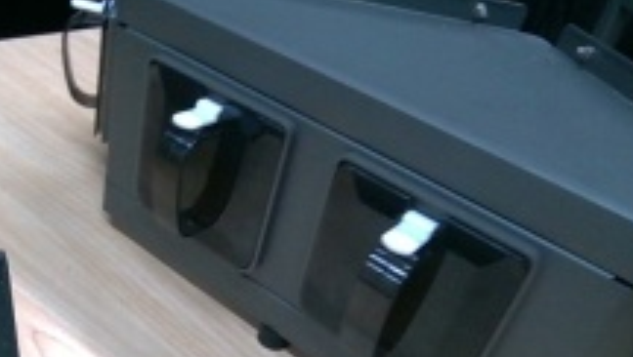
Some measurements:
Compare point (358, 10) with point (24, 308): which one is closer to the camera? Point (24, 308).
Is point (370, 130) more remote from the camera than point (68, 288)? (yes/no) No.
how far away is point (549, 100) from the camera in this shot Close to 359 millimeters.
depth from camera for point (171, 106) Close to 298 millimeters.
